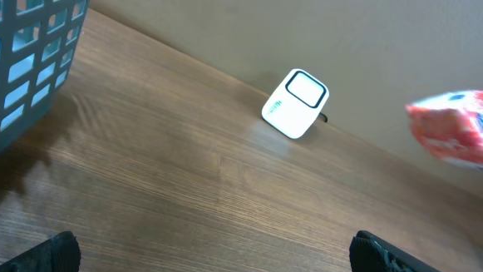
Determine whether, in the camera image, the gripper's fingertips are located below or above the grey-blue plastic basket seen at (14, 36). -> In the camera image, the gripper's fingertips are below the grey-blue plastic basket seen at (14, 36).
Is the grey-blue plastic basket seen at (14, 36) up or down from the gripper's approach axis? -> You'd move up.
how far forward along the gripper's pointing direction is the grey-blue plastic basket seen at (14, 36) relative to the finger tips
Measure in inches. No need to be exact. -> 4 in more.
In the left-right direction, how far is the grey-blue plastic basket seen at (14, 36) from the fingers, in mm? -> Approximately 115 mm to the left.
